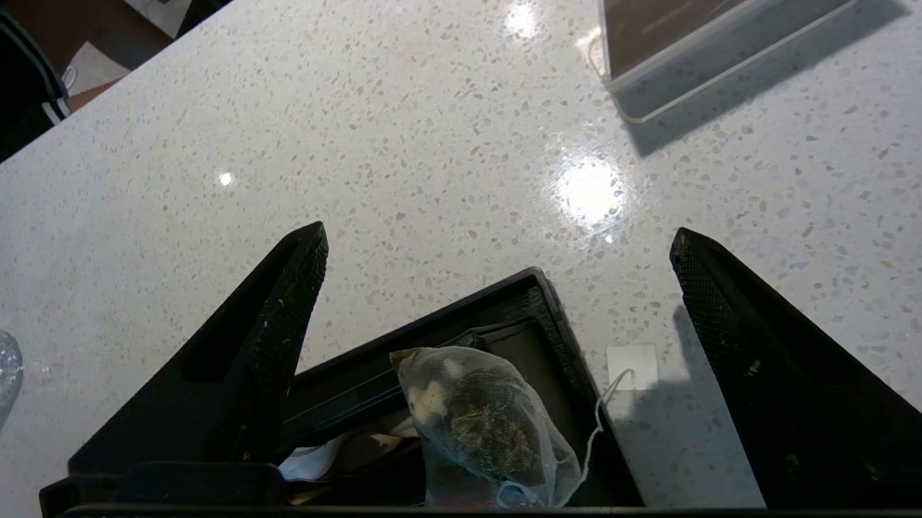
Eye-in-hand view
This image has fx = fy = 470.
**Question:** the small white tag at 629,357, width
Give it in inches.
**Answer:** Roughly 0.8in.

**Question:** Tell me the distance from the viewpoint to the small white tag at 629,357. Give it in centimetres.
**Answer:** Roughly 20.3cm.

